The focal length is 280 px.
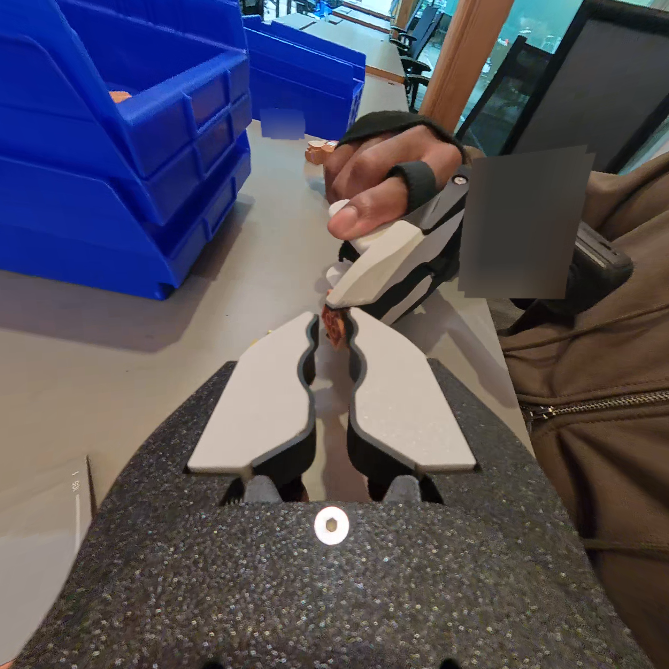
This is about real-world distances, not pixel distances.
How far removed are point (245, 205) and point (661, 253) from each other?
387 millimetres

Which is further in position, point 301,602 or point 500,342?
point 500,342

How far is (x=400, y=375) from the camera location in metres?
0.088

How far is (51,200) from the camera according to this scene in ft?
0.503

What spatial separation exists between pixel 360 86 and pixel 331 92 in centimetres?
14.0

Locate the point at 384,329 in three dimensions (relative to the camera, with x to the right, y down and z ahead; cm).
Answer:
(2.0, -0.2, 11.0)

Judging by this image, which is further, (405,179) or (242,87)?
(242,87)

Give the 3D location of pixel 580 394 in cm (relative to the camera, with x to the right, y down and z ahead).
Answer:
(19.2, 4.7, 22.0)

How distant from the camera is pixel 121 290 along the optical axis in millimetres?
217

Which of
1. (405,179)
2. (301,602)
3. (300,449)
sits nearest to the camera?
(301,602)

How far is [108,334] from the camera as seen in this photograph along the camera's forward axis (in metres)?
0.199

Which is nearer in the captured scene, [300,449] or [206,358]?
[300,449]

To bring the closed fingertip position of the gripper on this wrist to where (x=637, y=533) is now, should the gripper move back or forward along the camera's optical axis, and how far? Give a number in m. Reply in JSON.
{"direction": "forward", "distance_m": 0.023}

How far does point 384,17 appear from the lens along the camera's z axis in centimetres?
423.4

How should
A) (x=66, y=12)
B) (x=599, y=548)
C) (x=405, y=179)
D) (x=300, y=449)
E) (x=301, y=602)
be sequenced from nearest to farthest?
(x=301, y=602)
(x=300, y=449)
(x=405, y=179)
(x=599, y=548)
(x=66, y=12)

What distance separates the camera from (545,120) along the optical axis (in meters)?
0.623

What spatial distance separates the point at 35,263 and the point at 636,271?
1.495 ft

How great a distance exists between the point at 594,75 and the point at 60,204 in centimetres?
89.0

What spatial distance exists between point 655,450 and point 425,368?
203 millimetres

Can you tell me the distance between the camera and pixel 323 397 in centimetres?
20.5

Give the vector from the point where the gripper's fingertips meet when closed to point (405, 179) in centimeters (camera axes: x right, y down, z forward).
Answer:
(3.7, -7.1, 0.1)

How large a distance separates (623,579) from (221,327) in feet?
1.002

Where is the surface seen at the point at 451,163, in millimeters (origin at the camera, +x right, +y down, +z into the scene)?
(69, -102, 167)

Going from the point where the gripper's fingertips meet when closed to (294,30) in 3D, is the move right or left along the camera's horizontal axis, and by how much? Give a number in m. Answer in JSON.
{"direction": "left", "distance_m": 0.096}

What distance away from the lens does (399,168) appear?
14.6cm

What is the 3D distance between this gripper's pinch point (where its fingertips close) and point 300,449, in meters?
0.083

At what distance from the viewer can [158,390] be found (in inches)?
7.24
